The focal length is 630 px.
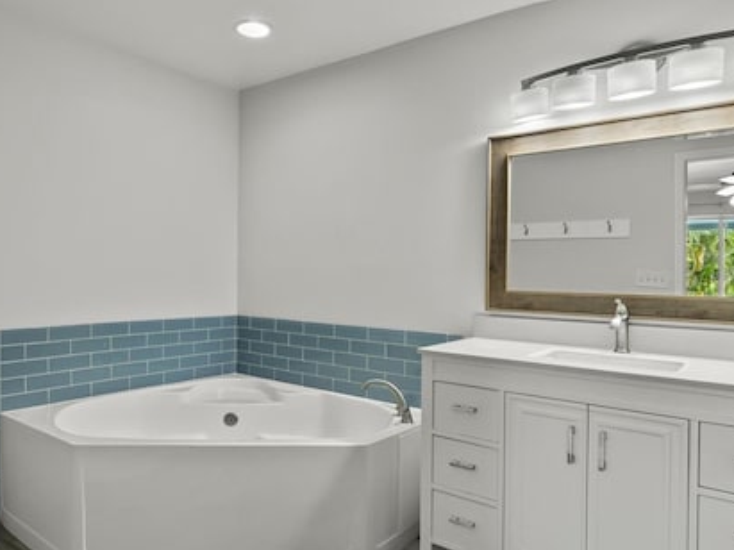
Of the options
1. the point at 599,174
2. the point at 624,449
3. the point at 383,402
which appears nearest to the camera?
the point at 624,449

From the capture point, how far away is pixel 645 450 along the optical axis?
2.13m

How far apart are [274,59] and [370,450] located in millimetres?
2182

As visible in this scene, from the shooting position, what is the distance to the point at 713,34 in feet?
8.11

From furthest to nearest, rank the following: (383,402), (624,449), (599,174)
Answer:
(383,402)
(599,174)
(624,449)

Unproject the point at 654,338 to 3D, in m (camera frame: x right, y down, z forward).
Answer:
(1.12, 0.25, 2.65)

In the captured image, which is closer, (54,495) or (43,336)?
(54,495)

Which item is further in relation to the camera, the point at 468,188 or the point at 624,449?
the point at 468,188

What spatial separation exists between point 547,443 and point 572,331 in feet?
2.16

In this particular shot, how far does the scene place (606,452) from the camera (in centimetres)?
219

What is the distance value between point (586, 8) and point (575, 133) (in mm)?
524

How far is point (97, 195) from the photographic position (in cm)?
317

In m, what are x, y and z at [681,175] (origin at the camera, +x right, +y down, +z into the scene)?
(1.20, -0.38, 2.61)

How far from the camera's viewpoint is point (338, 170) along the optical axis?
11.7ft

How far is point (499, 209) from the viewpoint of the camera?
3010 millimetres

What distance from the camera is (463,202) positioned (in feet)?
10.3

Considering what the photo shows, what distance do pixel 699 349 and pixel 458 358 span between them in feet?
2.99

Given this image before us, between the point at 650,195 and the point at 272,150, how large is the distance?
6.99ft

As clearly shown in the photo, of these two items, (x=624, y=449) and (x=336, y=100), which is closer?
(x=624, y=449)

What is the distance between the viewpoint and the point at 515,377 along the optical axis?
2.36 m

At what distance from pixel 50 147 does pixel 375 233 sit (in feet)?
5.65

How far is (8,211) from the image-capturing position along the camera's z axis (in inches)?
109

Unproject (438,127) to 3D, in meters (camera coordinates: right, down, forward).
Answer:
(0.34, -0.73, 3.20)
